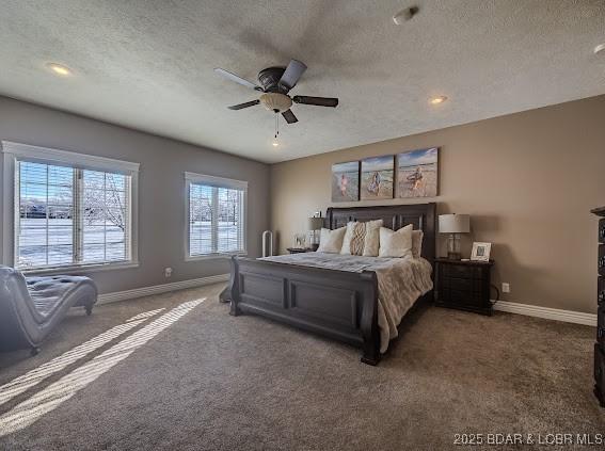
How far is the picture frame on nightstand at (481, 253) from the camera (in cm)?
360.7
